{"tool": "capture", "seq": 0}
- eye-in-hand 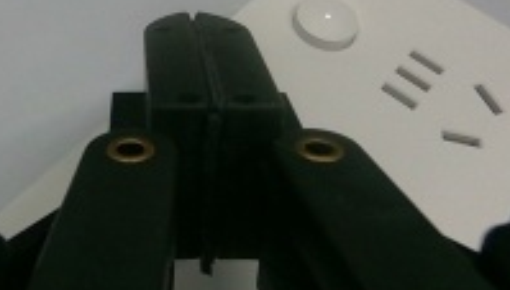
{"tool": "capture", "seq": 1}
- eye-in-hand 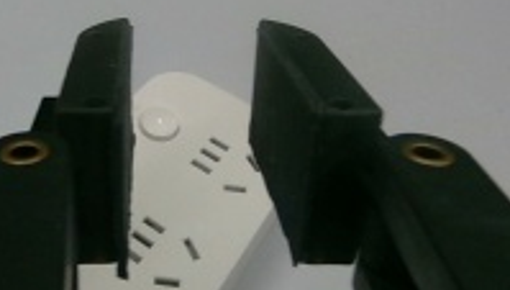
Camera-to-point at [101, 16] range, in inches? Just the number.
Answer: 11.1
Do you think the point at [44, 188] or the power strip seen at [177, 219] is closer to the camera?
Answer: point at [44, 188]
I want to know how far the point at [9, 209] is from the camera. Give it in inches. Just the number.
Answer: 2.5
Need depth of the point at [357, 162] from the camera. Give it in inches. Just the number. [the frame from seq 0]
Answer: 3.1
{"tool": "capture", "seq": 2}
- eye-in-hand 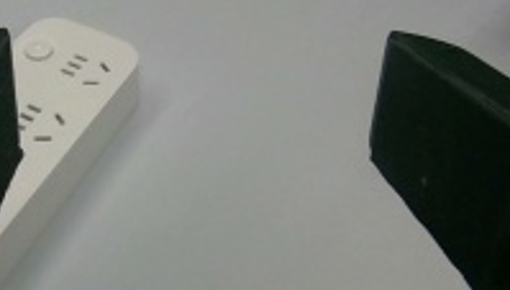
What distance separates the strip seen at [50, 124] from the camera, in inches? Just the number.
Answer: 9.8
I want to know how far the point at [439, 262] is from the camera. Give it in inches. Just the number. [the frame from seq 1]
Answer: 2.5
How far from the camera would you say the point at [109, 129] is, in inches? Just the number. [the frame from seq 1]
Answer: 3.1
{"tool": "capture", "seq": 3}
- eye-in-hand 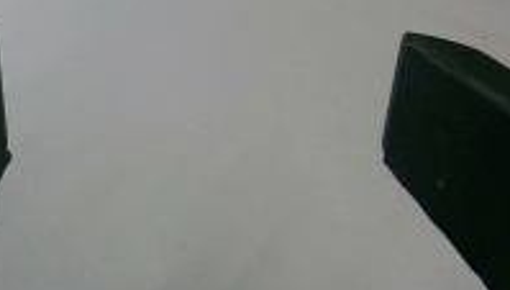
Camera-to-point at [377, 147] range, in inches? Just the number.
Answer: 8.5
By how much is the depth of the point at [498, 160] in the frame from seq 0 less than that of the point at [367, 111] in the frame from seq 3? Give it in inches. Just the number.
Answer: 4.4
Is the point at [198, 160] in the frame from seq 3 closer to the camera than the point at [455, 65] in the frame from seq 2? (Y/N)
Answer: N.
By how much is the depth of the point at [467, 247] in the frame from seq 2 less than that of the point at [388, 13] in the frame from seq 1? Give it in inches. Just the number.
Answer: 9.5
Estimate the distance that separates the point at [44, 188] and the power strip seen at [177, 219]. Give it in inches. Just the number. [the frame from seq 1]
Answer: 4.6
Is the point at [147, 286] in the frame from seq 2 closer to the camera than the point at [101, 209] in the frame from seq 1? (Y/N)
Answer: N.
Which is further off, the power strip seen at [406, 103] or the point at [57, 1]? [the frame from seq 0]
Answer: point at [57, 1]
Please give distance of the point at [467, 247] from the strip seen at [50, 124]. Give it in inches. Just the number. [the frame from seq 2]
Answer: 7.9
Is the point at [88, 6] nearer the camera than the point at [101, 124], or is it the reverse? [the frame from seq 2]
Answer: point at [101, 124]
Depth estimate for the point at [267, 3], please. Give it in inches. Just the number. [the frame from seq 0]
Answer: 5.1
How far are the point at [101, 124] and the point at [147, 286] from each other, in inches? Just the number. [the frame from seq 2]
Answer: 3.2
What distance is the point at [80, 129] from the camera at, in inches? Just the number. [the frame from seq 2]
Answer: 9.9
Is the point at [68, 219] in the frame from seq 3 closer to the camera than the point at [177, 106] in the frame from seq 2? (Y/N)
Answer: Y.
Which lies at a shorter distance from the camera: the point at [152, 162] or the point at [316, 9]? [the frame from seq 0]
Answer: point at [152, 162]
